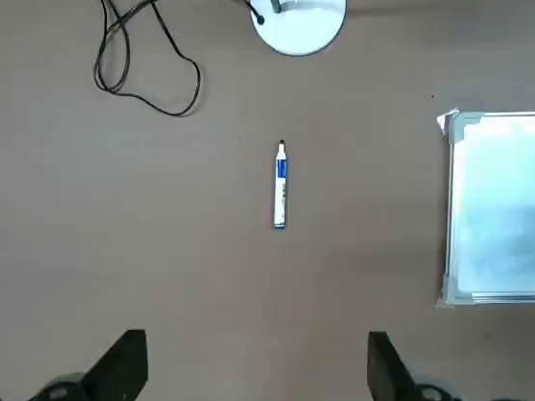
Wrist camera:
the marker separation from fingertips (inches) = 17.5
